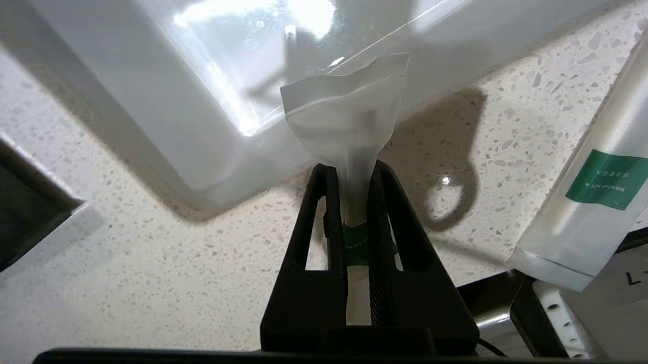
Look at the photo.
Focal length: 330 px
40 centimeters — is point (291, 184) closer than that to the camera? True or false?
=> true
what depth is point (474, 175) at
Round it. Tell me briefly.
=> 18 centimeters from the camera.
Would point (423, 284) be more than 17 centimeters from the camera in this shot? True or false?
=> false
Give an estimate of the distance between point (474, 175) and point (423, 284). Round it. Tell me briefly.
=> ~12 centimeters
Kindly provide the distance between point (99, 149) and point (243, 17). Round it. Tell me briefly.
=> Looks like 12 centimeters.
Would point (99, 149) be more than 28 centimeters from the camera in this shot? True or false?
=> false
